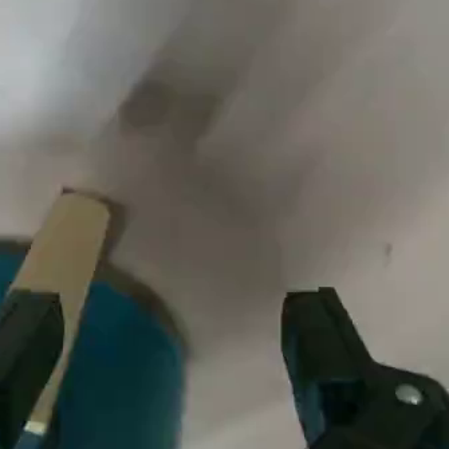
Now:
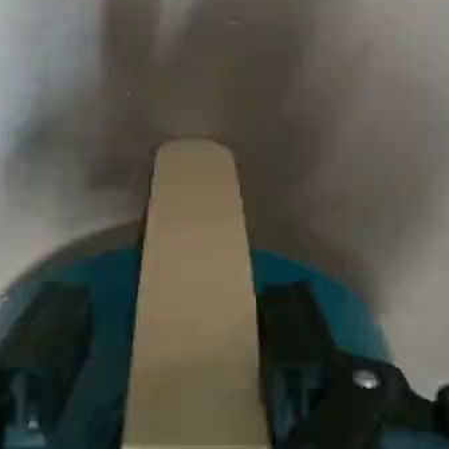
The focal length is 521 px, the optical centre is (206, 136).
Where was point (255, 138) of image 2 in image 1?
[137, 210]
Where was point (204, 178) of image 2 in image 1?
[84, 232]
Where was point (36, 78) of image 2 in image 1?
out of view
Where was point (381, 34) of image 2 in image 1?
[243, 175]
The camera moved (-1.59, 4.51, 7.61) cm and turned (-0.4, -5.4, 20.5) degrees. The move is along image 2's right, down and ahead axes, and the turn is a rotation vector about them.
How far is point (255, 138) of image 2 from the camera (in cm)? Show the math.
In image 1: (137, 210)
Lens distortion: small
Without the rotation = (137, 210) rotated by (0.4, 5.4, -20.5) degrees = (215, 217)
Parallax in y = 217 - 138 = 79 px
Pixels from centre = 217 - 136 = 81 px
Depth = (focal length * move down - pixels from centre * move ahead) / parallax = (521 * 4.51 - 81 * 7.61) / 79 = (2349.71 - 616.41) / 79 = 1733.3 / 79 = 21.9 cm
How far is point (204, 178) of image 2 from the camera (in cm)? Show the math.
In image 1: (84, 232)
Lens distortion: small
Without the rotation = (84, 232) rotated by (0.4, 5.4, -20.5) degrees = (174, 254)
Parallax in y = 254 - 178 = 76 px
Pixels from centre = 254 - 136 = 118 px
Depth = (focal length * move down - pixels from centre * move ahead) / parallax = (521 * 4.51 - 118 * 7.61) / 76 = (2349.71 - 897.98) / 76 = 1451.73 / 76 = 19.1 cm
